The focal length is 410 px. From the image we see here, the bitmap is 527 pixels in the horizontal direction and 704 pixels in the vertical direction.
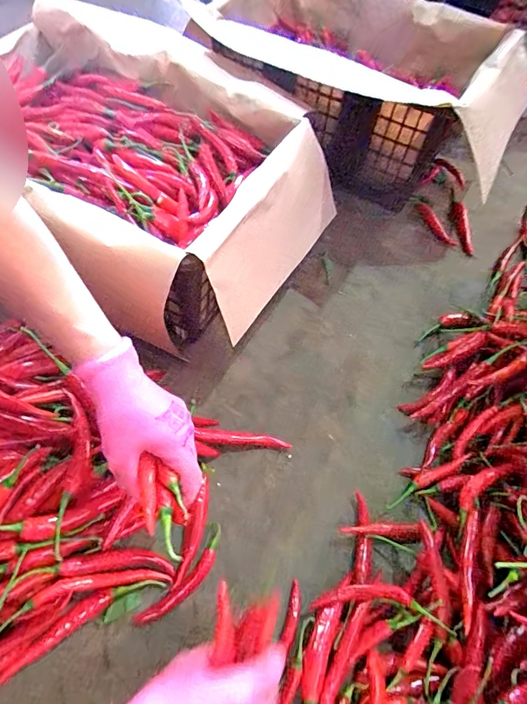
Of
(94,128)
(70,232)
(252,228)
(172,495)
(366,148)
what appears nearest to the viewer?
(172,495)

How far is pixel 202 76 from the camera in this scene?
0.601m

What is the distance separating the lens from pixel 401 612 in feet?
1.404

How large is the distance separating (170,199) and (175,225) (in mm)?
46

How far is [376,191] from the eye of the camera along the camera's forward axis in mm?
796

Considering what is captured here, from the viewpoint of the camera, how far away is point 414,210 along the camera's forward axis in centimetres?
78.8

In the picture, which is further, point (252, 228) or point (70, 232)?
point (252, 228)

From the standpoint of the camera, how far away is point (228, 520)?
0.492m

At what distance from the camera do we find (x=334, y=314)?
664 mm

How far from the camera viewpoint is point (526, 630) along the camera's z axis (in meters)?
0.406

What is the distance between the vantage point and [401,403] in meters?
0.580

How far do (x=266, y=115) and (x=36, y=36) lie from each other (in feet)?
1.269

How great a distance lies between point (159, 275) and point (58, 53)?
475 mm

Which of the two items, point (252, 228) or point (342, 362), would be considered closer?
point (252, 228)

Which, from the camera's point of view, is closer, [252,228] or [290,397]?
[252,228]

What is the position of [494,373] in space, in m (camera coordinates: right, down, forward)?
(0.291, 0.027, 0.523)

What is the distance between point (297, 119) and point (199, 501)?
0.504 metres

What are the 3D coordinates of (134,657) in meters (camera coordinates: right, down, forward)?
(-0.131, 0.309, 0.419)

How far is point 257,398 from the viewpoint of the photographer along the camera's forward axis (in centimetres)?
57.8

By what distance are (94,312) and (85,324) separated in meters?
0.018

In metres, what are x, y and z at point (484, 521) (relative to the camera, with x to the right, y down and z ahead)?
(0.255, 0.195, 0.477)

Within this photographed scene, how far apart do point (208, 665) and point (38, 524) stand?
0.717 ft

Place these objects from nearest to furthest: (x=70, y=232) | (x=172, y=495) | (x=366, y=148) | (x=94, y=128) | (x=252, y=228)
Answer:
(x=172, y=495) → (x=70, y=232) → (x=252, y=228) → (x=94, y=128) → (x=366, y=148)
